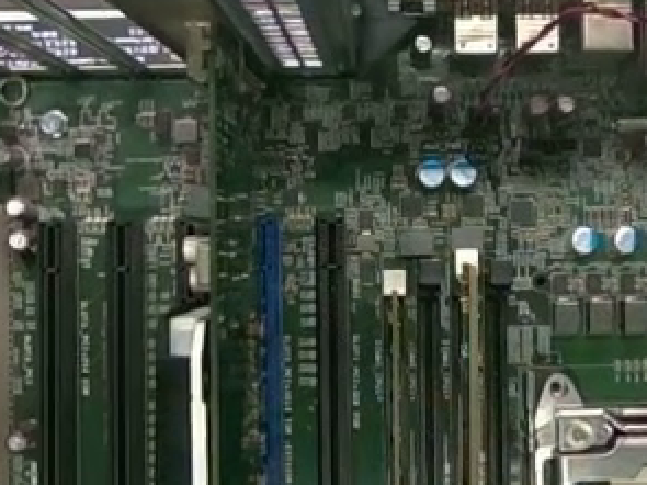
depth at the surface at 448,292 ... 10.2 inches
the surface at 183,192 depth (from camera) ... 10.6 inches
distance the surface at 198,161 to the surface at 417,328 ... 3.3 inches
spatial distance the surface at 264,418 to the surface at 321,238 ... 2.1 inches
